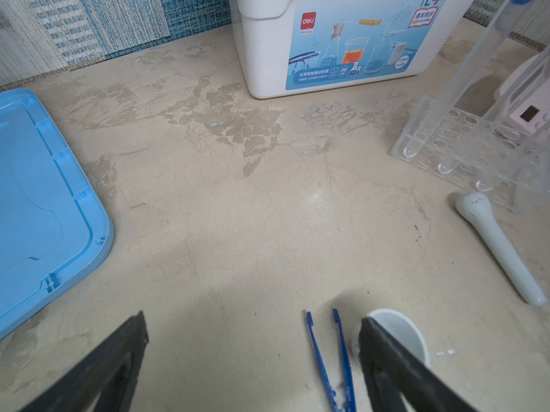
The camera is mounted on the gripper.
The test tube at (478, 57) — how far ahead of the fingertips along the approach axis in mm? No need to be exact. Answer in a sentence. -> The axial distance from the jaws to the test tube at (478, 57) is 151 mm.
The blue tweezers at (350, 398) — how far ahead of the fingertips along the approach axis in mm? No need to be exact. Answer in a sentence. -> The axial distance from the jaws to the blue tweezers at (350, 398) is 24 mm.
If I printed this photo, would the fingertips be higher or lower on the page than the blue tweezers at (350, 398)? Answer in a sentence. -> In the photo, the fingertips appear higher than the blue tweezers at (350, 398).
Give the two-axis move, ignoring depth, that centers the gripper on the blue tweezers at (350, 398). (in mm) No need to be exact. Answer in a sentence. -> Aiming the tool tip at the blue tweezers at (350, 398) without moving forward requires 71 mm to the right and 103 mm down.
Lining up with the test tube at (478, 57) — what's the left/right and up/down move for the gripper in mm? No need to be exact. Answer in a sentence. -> The sideways and vertical offset from the gripper's axis to the test tube at (478, 57) is 187 mm to the right and 99 mm up.
